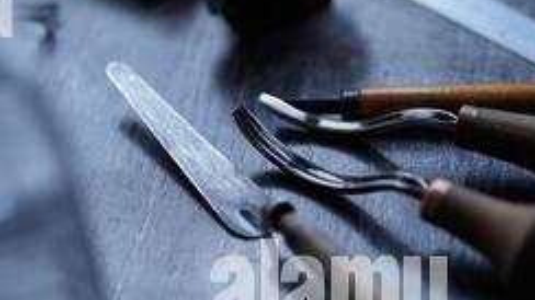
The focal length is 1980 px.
the carving tool wooden handle near (498,97) camera distance ... 681 mm
estimated depth of the surface at (259,68) ... 730 mm
dist the metal blade of carving tool near (198,158) to the carving tool wooden handle near (498,97) ... 105 mm
d(the surface at (259,68), the surface at (257,143)) ... 51 mm
depth of the metal blade of carving tool near (198,158) ... 679 mm
depth reading for the surface at (207,176) ... 673 mm
the surface at (257,143) range from camera ... 689 mm
estimated depth of the surface at (137,185) ... 686 mm
